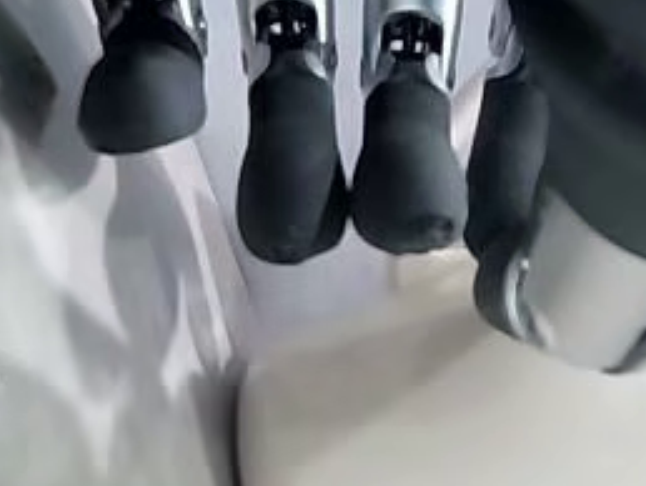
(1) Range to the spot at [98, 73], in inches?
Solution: 4.5 in or so.
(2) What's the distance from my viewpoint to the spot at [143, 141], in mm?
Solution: The spot at [143, 141] sits about 116 mm away.
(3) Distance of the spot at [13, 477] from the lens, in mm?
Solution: Roughly 97 mm from the viewpoint.
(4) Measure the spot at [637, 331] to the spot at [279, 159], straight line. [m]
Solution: Estimated: 0.060 m.
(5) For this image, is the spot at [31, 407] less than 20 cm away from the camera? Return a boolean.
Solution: True
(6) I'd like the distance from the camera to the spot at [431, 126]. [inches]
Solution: It's roughly 5.0 in from the lens.
